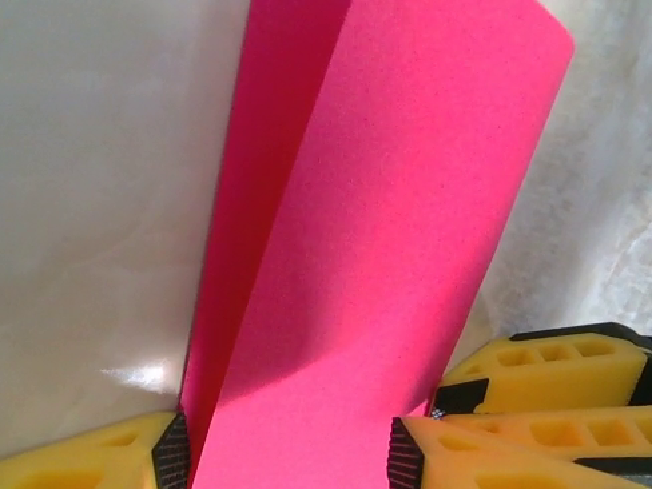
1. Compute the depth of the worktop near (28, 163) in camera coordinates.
6.1 centimetres
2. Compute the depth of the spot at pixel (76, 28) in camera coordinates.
6.0 centimetres
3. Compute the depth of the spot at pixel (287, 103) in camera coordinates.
8.5 centimetres
